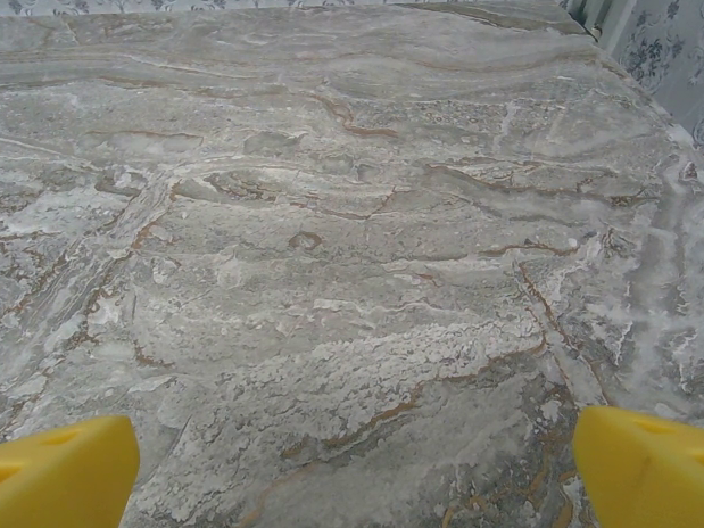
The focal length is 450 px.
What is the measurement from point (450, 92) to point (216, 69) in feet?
0.519

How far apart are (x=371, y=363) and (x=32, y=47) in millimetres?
342

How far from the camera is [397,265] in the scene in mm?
196

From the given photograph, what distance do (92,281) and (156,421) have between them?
73 mm

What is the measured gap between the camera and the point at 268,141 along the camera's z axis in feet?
0.823

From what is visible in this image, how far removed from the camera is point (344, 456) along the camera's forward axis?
0.144 m

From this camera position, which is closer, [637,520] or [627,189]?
[637,520]

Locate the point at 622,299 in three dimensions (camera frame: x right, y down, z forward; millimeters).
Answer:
(114, 15, 186)

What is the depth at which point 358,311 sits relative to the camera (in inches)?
7.09

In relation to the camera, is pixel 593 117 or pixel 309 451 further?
pixel 593 117

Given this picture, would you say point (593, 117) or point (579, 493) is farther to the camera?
point (593, 117)

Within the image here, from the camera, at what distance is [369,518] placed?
133mm

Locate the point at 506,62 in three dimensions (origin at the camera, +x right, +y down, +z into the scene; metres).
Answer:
(0.110, -0.144, 0.315)

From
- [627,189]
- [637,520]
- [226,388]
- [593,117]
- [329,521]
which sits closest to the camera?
[637,520]

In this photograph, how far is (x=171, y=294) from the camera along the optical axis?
0.603 feet

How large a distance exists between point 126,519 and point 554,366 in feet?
0.500

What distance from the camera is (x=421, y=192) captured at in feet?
0.741

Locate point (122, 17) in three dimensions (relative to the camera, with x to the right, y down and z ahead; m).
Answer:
(-0.184, -0.197, 0.351)

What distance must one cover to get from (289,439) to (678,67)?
40.8 centimetres

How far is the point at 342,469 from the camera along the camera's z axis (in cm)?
14.2

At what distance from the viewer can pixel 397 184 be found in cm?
22.9

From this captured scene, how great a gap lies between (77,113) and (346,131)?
16.3 cm

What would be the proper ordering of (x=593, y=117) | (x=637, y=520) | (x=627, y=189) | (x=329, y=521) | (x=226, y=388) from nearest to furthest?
(x=637, y=520) → (x=329, y=521) → (x=226, y=388) → (x=627, y=189) → (x=593, y=117)
